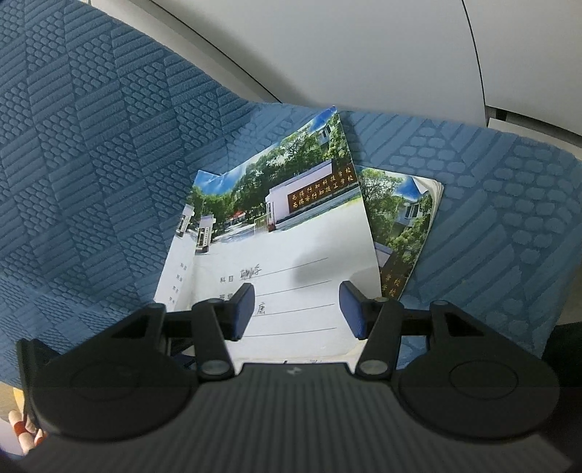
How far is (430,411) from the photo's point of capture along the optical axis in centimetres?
3.7

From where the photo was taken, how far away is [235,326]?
3.71 inches

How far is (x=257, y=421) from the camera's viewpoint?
0.136 ft

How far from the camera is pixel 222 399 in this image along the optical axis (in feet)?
0.148

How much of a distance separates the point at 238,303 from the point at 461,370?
0.083 meters

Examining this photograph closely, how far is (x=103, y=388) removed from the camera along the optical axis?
1.60 inches

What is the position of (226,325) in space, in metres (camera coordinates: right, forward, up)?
(-0.023, 0.093, -0.035)

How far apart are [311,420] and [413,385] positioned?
22mm

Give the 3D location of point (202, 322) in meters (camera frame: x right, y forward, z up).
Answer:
(-0.028, 0.081, -0.030)

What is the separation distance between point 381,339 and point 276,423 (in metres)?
0.040

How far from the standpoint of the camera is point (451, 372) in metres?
0.046

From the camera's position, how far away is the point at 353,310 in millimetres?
108

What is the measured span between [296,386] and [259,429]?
0.042ft

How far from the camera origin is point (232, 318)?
0.311 ft

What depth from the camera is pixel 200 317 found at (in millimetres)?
85

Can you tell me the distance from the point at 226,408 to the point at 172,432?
0.041 ft

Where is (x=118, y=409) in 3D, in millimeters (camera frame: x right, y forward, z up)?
(-35, 38, -37)
